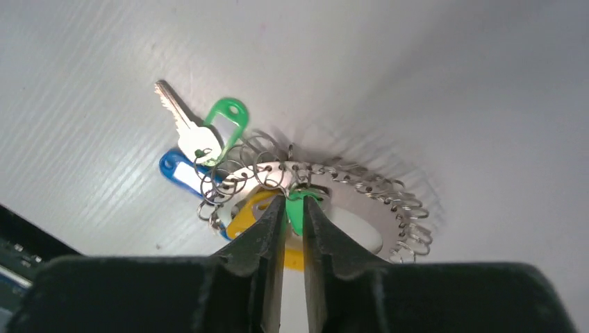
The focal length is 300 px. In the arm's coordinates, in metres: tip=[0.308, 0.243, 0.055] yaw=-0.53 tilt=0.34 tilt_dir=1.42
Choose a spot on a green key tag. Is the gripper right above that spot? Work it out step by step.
Green key tag: at (228, 118)
Going straight down, the gripper lands at: (303, 155)
Offset right in the image ≈ -0.045 m
Offset up in the image ≈ 0.022 m
Image right, in the arm's axes = (cos(yaw), sin(yaw)) = (cos(-0.53), sin(-0.53)) = (0.863, -0.506)
Image up, in the arm's axes = (-sin(yaw), cos(yaw)) = (0.506, 0.863)
Move = offset right × image right + offset up × image up = -0.045 × (0.863, -0.506) + 0.022 × (0.506, 0.863) = (-0.028, 0.042) m
New position = tip + move = (0.308, 0.243) + (-0.028, 0.042) = (0.280, 0.285) m
Distance to move = √((-0.028)² + 0.042²) = 0.050 m
Lined up (within 0.02 m)? 0.050 ≥ 0.02, so no
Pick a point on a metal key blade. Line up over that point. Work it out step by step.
Metal key blade: at (170, 104)
Going straight down, the gripper lands at: (303, 155)
Offset right in the image ≈ -0.080 m
Offset up in the image ≈ 0.030 m
Image right, in the arm's axes = (cos(yaw), sin(yaw)) = (cos(-0.53), sin(-0.53)) = (0.863, -0.506)
Image up, in the arm's axes = (-sin(yaw), cos(yaw)) = (0.506, 0.863)
Move = offset right × image right + offset up × image up = -0.080 × (0.863, -0.506) + 0.030 × (0.506, 0.863) = (-0.054, 0.066) m
New position = tip + move = (0.308, 0.243) + (-0.054, 0.066) = (0.254, 0.309) m
Distance to move = √((-0.054)² + 0.066²) = 0.085 m
Lined up already (within 0.02 m)? 0.085 ≥ 0.02, so no
